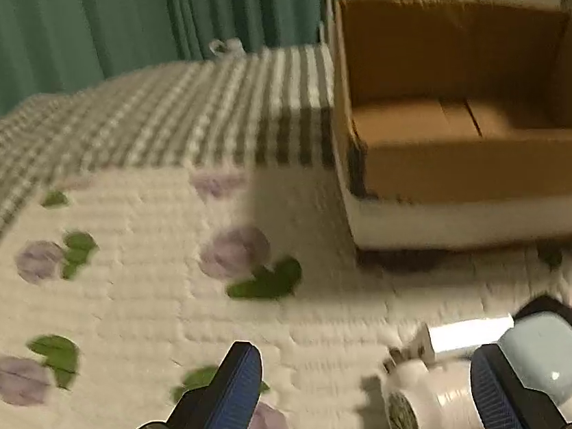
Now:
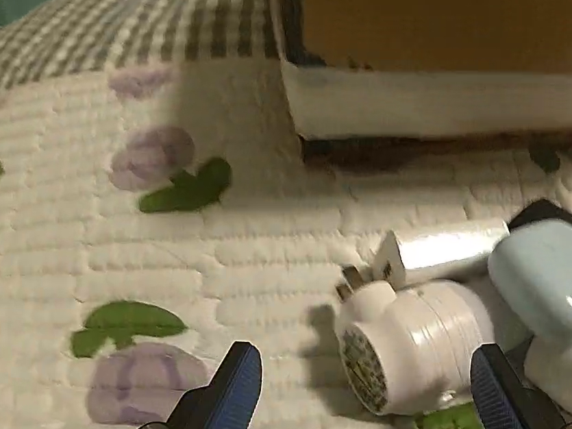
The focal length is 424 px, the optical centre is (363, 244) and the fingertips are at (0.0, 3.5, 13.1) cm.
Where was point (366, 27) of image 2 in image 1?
[410, 177]
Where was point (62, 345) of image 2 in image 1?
[164, 396]
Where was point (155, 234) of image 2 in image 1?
[241, 316]
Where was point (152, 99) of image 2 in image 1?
[230, 200]
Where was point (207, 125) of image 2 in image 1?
[278, 227]
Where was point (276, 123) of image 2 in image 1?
[335, 229]
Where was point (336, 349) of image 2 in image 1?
[383, 408]
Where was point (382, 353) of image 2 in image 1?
[416, 409]
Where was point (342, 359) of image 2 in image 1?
[387, 415]
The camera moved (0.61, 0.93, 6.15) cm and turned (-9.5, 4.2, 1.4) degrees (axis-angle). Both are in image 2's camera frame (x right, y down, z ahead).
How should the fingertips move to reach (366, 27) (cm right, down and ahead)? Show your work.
Match in image 1: (410, 177)
Lens distortion: too large to triangulate
Estimated depth ≈ 13.3 cm
Right of the camera ≈ 0.1 cm
Down from the camera ≈ -7.5 cm
Offset = (right, down, depth) - fingertips = (0.1, -7.5, 13.3) - (0.0, 3.5, 13.1) = (0.1, -11.0, 0.2) cm
If I closed now, would that point be between the fingertips? no
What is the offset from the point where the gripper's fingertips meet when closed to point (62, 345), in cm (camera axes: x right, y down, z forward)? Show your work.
Match in image 1: (164, 396)
Lens distortion: too large to triangulate
Estimated depth ≈ 14.1 cm
Right of the camera ≈ -12.6 cm
Down from the camera ≈ 4.2 cm
Offset = (right, down, depth) - fingertips = (-12.6, 4.2, 14.1) - (0.0, 3.5, 13.1) = (-12.6, 0.7, 1.0) cm
If I closed now, would that point be between the fingertips? no
